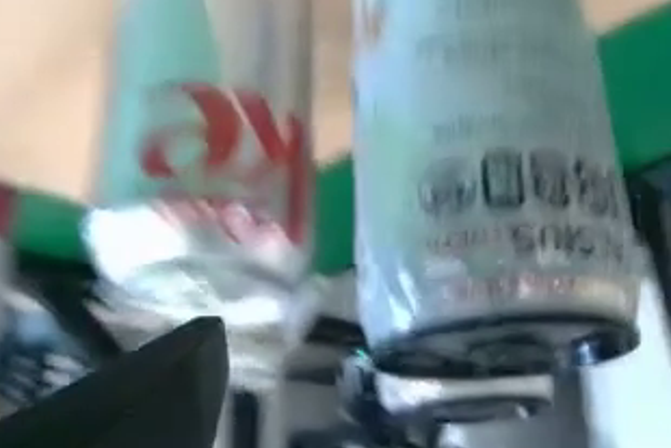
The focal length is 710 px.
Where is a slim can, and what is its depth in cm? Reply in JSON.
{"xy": [202, 217], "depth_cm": 18.4}
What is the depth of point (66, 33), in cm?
28.5
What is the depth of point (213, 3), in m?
0.211
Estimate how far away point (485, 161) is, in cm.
13.8
